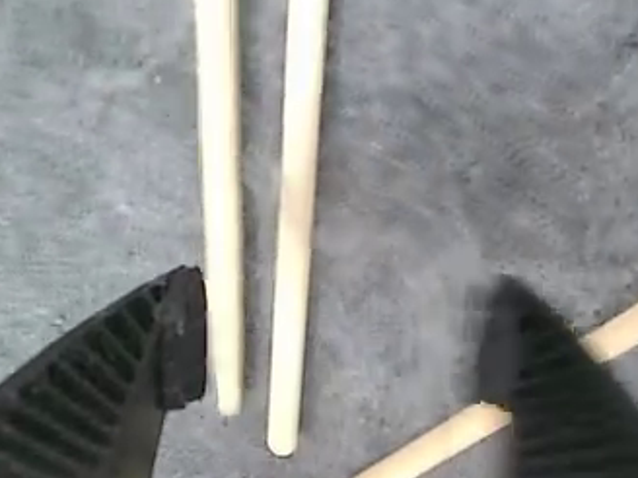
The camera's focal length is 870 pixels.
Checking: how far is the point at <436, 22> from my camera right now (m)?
0.135 meters
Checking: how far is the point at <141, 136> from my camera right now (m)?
0.142 meters
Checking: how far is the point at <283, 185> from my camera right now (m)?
0.145 meters
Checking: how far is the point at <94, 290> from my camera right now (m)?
0.155 meters
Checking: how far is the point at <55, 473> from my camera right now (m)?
0.092 meters
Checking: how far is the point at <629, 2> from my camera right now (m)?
0.135 meters
